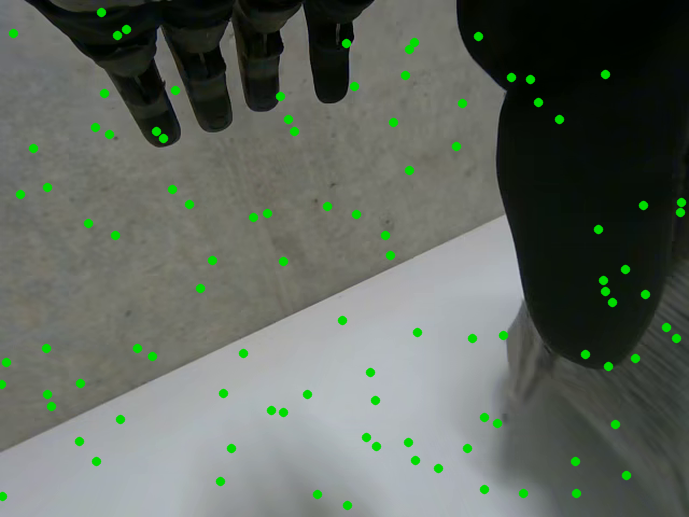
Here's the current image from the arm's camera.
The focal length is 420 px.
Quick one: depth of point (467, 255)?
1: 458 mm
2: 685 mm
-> 2
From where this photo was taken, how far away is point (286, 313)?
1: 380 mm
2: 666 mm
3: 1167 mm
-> 2
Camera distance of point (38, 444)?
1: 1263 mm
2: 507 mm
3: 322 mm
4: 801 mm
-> 2
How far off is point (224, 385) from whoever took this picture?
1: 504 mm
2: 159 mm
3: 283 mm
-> 1
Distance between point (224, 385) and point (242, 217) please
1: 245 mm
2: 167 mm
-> 1
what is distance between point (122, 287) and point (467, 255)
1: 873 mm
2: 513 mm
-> 2
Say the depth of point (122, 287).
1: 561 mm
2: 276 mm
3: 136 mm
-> 1
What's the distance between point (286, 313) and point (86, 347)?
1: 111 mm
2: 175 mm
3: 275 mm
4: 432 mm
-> 3
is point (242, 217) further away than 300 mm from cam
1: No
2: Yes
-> 2
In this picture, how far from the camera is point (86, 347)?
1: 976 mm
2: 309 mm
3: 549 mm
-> 3
